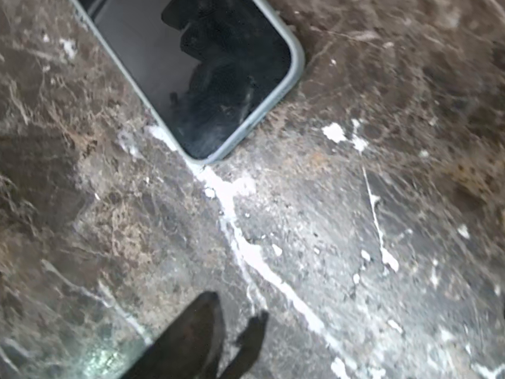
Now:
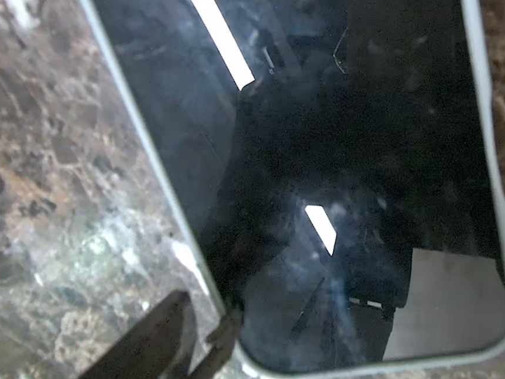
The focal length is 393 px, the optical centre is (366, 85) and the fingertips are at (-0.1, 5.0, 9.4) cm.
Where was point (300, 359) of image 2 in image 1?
[213, 140]
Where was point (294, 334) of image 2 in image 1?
[206, 126]
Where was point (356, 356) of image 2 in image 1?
[237, 120]
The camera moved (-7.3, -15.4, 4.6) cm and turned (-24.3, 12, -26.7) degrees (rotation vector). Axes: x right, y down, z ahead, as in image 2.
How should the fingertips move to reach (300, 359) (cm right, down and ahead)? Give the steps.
In image 1: (213, 140)
Lens distortion: small
With the camera's turn undone = (213, 140) rotated by (24.3, -12, 26.7) degrees = (126, -142)
Parallax in y = -142 - 359 = -501 px
Pixels from centre = -142 - 85 = -227 px
Depth = (focal length · move down - pixels from centre · move ahead) / parallax = (393 · (-15.4) - (-227) · 4.6) / (-501) = (-6052.2 - (-1044.2)) / (-501) = -5008 / (-501) = 10.0 cm
Right of the camera ≈ -1.7 cm
Down from the camera ≈ 6.5 cm
From the fingertips = (right, down, depth) - fingertips = (-1.7, 6.5, 10.0) - (-0.1, 5.0, 9.4) = (-1.6, 1.5, 0.6) cm
Would closing now pinch that exact spot? maybe
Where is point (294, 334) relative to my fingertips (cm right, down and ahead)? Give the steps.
In image 1: (206, 126)
Lens distortion: small
With the camera's turn undone = (206, 126) rotated by (24.3, -12, 26.7) degrees = (121, -165)
Parallax in y = -165 - 334 = -499 px
Pixels from centre = -165 - 85 = -250 px
Depth = (focal length · move down - pixels from centre · move ahead) / parallax = (393 · (-15.4) - (-250) · 4.6) / (-499) = (-6052.2 - (-1150)) / (-499) = -4902.2 / (-499) = 9.8 cm
Right of the camera ≈ -1.8 cm
Down from the camera ≈ 5.8 cm
From the fingertips = (right, down, depth) - fingertips = (-1.8, 5.8, 9.8) - (-0.1, 5.0, 9.4) = (-1.7, 0.8, 0.4) cm
Would closing now pinch that exact spot? yes
